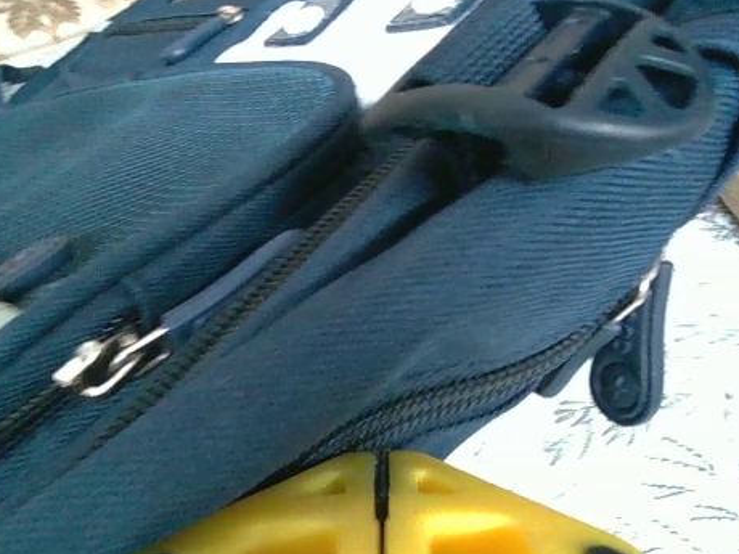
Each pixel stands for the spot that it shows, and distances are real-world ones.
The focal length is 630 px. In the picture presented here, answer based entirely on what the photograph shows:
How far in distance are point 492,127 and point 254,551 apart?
0.178 ft

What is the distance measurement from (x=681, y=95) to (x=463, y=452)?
0.181 meters

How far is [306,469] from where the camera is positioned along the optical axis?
8.4 cm

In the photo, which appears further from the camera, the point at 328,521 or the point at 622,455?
the point at 622,455

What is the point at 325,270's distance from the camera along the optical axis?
0.260ft

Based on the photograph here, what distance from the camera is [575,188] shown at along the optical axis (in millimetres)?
72

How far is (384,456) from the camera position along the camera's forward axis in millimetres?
89

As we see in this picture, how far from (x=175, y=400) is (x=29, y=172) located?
15.5 cm

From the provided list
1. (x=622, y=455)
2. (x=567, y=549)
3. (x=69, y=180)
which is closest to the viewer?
(x=567, y=549)

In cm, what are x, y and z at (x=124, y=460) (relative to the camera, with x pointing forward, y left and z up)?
(7.3, 2.8, -2.1)

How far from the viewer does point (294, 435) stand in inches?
2.89

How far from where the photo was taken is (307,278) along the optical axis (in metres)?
0.079

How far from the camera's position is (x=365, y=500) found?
0.076 meters

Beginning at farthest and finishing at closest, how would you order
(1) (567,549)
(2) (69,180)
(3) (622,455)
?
(3) (622,455), (2) (69,180), (1) (567,549)

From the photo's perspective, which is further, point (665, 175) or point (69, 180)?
point (69, 180)

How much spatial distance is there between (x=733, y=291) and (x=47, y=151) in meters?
0.266

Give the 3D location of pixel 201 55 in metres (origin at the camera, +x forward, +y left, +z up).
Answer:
(0.237, 0.065, 0.085)

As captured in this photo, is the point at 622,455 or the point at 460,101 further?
the point at 622,455

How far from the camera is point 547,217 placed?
7.3 cm

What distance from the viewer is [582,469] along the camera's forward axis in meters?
0.223

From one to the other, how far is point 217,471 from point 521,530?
35 mm

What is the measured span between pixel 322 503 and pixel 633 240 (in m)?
0.050

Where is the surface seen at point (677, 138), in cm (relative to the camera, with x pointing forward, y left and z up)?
(6.7, -3.3, 1.5)
